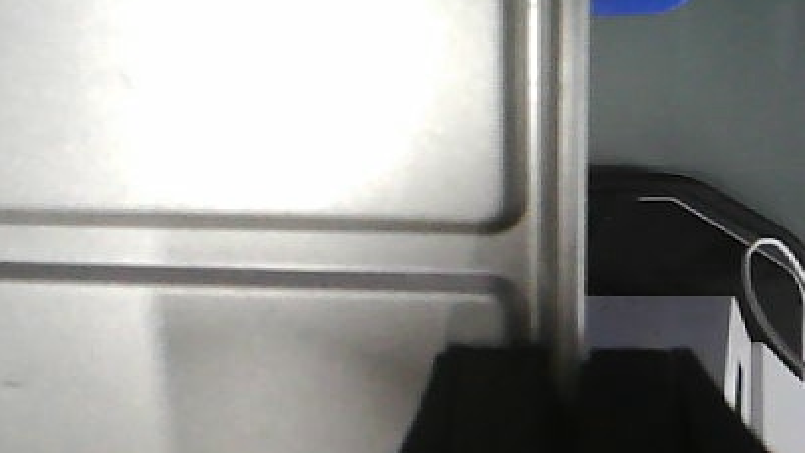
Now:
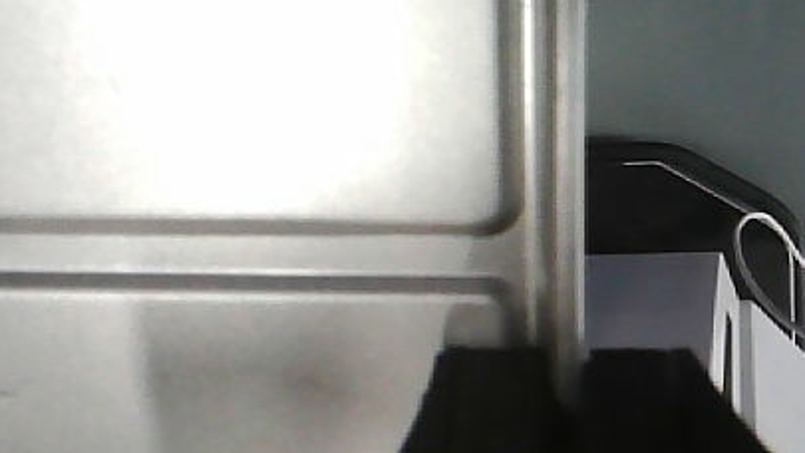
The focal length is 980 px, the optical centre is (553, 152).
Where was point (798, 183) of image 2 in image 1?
out of view
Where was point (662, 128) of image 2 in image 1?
[680, 161]
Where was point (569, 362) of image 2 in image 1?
on the gripper
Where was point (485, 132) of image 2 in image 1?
moved
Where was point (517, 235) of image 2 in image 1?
moved
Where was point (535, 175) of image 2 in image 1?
moved
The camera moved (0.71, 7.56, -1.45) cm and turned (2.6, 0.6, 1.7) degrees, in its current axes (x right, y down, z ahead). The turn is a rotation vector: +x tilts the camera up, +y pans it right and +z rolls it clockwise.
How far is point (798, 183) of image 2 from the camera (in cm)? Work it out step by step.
Same point in image 1: out of view, so can't triangulate
Depth by eye ≈ 98.8 cm
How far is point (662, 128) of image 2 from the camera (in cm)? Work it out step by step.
Same point in image 1: (680, 161)
Lens distortion: small
With the camera's turn undone = (680, 161) rotated by (-2.6, -0.6, -1.7) degrees = (671, 202)
Shift in y = 202 − 128 = 74 px
Pixels from centre = 202 − 152 = 50 px
Depth = (focal length × move down − pixels from centre × move ahead) / shift = (980 × 7.56 − 50 × (-1.45)) / 74 = (7408.8 − (-72.5)) / 74 = 7481.3 / 74 = 101.1 cm
